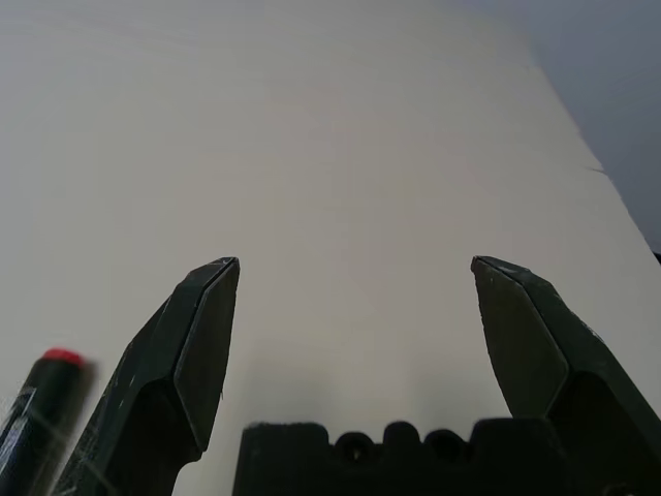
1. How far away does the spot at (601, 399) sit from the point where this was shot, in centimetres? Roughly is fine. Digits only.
7
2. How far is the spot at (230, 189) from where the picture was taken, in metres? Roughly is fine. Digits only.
0.26
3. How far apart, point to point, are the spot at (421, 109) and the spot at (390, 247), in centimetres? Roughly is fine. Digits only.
22
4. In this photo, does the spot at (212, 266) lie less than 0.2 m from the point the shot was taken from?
yep
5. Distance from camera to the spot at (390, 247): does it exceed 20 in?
nope
